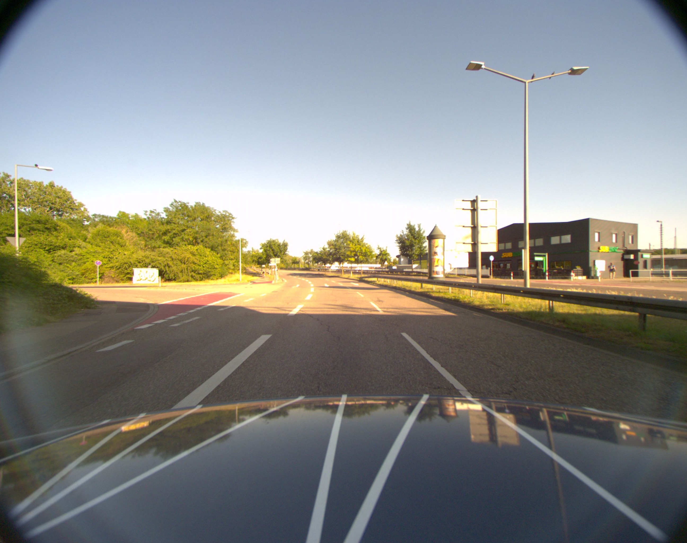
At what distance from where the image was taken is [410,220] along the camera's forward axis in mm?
44609

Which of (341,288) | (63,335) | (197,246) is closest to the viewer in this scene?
(63,335)

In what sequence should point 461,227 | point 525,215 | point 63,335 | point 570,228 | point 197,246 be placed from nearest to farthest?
point 63,335 < point 525,215 < point 461,227 < point 570,228 < point 197,246

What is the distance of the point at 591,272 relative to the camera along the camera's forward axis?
29.2m

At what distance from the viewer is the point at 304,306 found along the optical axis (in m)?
11.8

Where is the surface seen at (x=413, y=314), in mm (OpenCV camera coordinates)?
(2462, 1447, 8613)

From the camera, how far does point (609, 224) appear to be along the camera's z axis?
30385 millimetres

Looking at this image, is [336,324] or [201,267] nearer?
[336,324]

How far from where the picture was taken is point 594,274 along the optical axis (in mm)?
28577

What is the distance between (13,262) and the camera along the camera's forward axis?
847 cm

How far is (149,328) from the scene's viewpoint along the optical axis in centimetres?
771

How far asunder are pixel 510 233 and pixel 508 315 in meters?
38.5

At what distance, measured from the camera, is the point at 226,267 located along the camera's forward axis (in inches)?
1827

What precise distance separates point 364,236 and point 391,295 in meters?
28.3

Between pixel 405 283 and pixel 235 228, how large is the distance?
4670 cm

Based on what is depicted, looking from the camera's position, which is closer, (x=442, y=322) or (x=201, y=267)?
(x=442, y=322)

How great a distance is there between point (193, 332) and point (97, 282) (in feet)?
126

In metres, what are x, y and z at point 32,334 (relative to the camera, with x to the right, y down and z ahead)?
(-8.64, 1.67, 6.67)

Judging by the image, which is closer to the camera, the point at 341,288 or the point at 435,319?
the point at 435,319

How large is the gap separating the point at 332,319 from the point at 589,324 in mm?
6862

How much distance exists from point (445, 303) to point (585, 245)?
31.7m

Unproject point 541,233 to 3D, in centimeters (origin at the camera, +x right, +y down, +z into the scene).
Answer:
(2769, -575, 3394)

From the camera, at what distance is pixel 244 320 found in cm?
881
